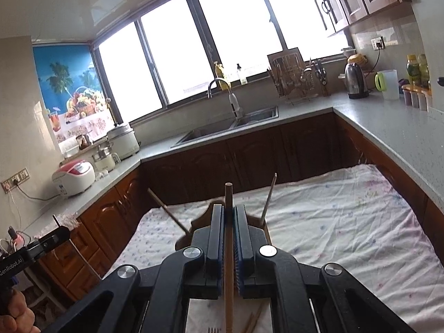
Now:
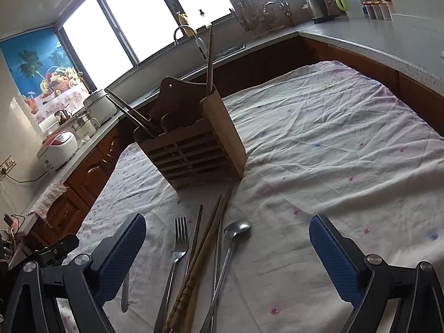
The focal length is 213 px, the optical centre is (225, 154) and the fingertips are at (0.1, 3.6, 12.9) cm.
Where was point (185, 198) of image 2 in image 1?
[215, 304]
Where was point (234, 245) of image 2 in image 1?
out of view
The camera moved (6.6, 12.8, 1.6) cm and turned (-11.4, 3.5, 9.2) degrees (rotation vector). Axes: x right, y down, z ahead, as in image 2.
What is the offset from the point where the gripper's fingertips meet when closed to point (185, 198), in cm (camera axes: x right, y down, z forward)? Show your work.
In image 1: (215, 304)
Lens distortion: too large to triangulate
Estimated depth ~ 33.9 cm
Right of the camera ~ -6.6 cm
Down from the camera ~ 7.2 cm
From the fingertips = (right, down, depth) - fingertips = (-6.6, 7.2, 33.9) - (0.1, 3.6, 12.9) = (-6.7, 3.6, 21.0) cm
Is that point where the fingertips would close? no
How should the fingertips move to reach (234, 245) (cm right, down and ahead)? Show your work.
In image 1: out of view, so can't triangulate
Estimated depth ~ 22.5 cm
Right of the camera ~ 1.0 cm
Down from the camera ~ 10.4 cm
From the fingertips = (right, down, depth) - fingertips = (1.0, 10.4, 22.5) - (0.1, 3.6, 12.9) = (0.9, 6.8, 9.6) cm
Is that point where the fingertips would close? no
